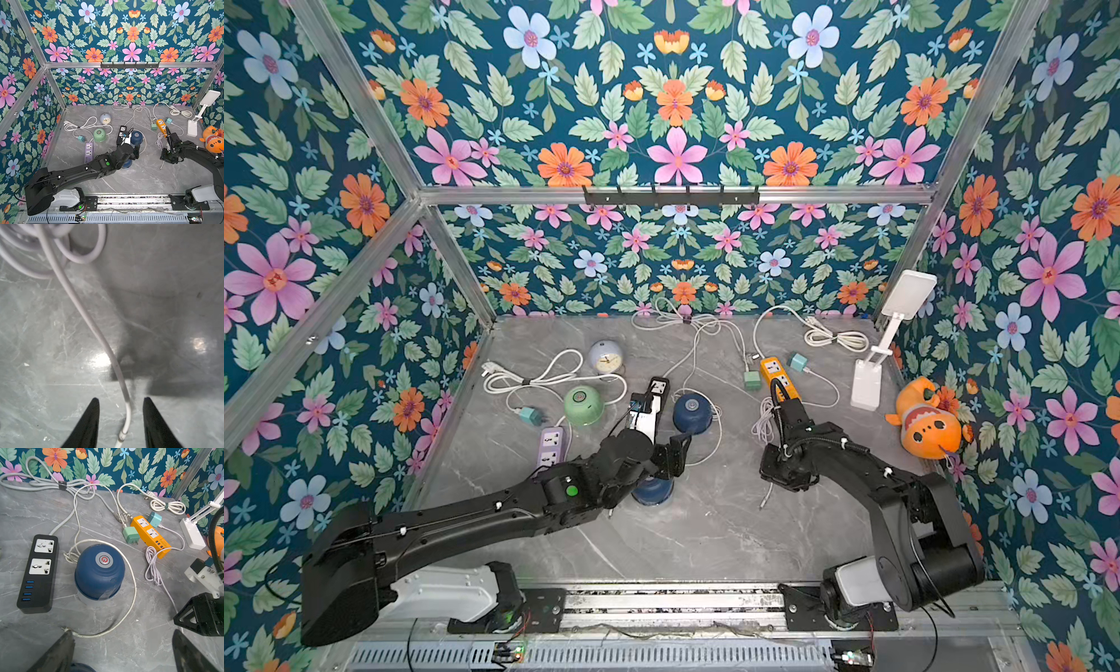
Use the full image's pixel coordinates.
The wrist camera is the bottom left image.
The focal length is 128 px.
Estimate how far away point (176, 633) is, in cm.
8.9
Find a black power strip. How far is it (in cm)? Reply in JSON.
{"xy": [38, 572], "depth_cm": 24.8}
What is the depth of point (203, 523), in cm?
62.5
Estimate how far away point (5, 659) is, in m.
0.197
